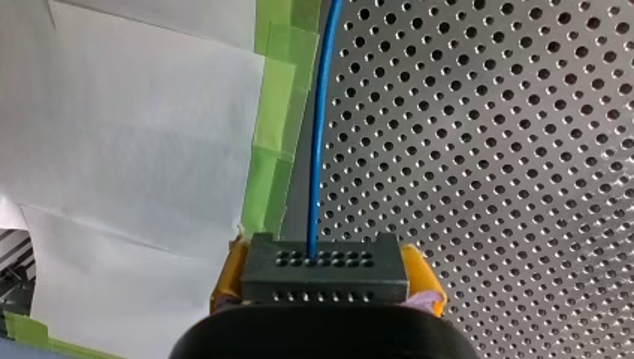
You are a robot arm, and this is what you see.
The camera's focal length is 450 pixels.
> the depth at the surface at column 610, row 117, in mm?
around 348 millimeters
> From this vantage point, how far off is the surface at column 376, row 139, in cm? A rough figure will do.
around 39 centimeters
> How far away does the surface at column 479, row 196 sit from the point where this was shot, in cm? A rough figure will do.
around 40 centimeters
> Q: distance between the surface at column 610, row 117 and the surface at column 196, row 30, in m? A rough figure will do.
around 0.33 meters
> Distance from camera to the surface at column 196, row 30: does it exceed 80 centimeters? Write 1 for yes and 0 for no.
0
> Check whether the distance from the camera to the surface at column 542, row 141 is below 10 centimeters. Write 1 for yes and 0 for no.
0
